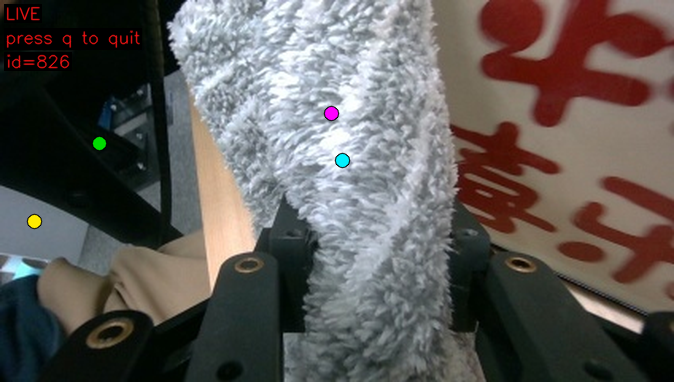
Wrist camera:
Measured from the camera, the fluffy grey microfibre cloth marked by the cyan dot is 7.4 centimetres away.
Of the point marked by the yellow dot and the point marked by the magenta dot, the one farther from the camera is the point marked by the yellow dot.
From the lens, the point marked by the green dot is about 116.0 centimetres away.
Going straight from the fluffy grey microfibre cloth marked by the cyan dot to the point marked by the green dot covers 135.8 centimetres.
